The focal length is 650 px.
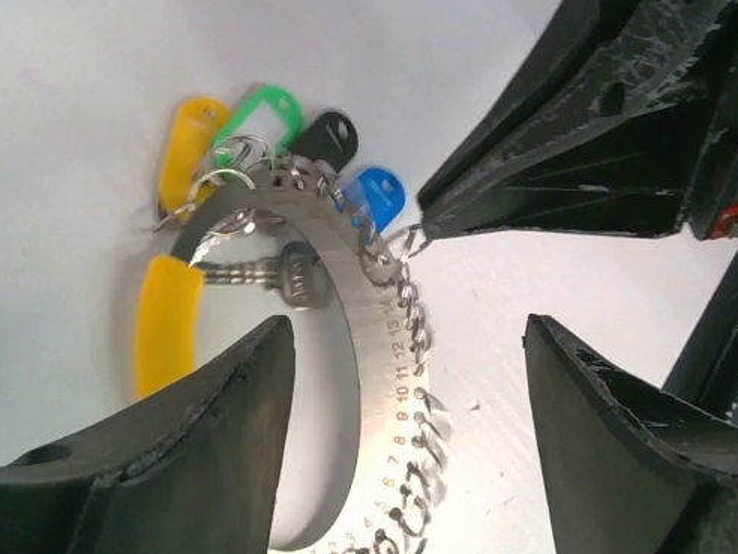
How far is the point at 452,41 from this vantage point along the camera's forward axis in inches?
12.44

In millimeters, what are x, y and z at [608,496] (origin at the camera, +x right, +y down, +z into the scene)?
(32, 29, 85)

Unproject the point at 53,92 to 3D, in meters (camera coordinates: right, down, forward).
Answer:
(-0.102, -0.060, 0.216)

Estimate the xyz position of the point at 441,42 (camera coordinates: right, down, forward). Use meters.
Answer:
(0.036, -0.115, 0.312)

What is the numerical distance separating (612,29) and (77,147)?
0.547ft

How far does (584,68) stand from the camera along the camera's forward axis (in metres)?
0.158

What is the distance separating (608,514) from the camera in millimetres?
85

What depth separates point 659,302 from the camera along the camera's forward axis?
328mm

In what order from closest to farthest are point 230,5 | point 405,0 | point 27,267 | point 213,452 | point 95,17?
point 213,452, point 27,267, point 95,17, point 230,5, point 405,0

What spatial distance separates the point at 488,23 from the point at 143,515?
0.320 m

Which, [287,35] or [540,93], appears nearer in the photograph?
[540,93]

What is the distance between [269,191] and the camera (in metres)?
0.222

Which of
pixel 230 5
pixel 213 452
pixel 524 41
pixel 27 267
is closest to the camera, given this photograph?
pixel 213 452

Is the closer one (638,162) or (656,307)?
(638,162)

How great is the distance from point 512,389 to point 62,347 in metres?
0.166

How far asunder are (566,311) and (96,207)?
0.200m

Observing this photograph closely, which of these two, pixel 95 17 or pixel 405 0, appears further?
pixel 405 0

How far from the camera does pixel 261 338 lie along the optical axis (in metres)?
0.127

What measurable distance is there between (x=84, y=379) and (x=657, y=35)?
0.176m

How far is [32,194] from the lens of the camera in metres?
0.203

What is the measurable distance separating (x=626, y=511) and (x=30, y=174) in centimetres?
19.5

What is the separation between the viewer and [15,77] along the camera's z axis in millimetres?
213

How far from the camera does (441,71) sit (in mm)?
305
